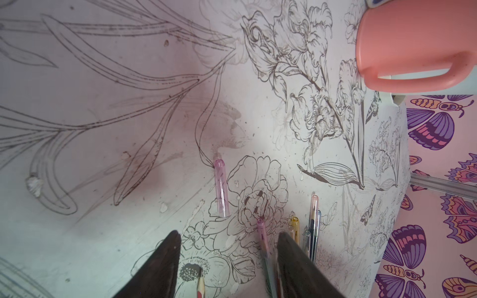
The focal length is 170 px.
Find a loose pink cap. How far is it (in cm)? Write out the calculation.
Location: (221, 185)
Opposite edges: (219, 158), (224, 218)
Size in pixels = sqrt((224 - 219)^2 + (218 - 158)^2) = 60 px
Physical size ≈ 5.6 cm
Distance from the camera = focal length * physical size / size in pixels = 170 * 5.6 / 60 = 15.9 cm
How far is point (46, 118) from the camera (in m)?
0.083
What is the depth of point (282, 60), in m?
0.169
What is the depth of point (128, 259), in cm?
11.5
